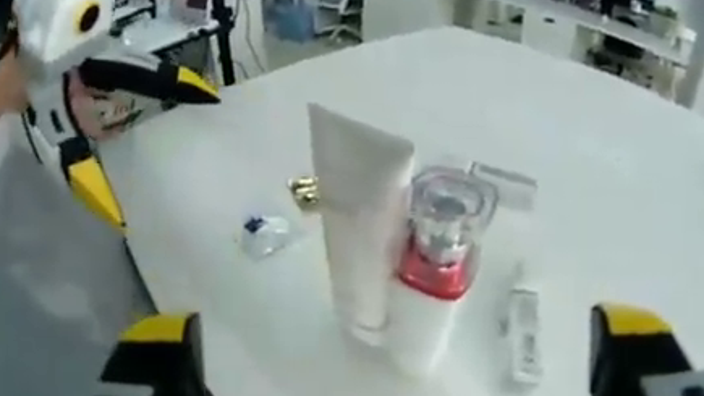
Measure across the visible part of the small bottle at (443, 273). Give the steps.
Real size ≈ 3.7 cm
Opposite edges: (399, 265), (474, 280)
Size in the image = √((474 - 399)² + (280 - 265)²) = 76 px
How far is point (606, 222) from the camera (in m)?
0.36
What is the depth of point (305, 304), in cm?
26.7
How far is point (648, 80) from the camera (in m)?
2.45
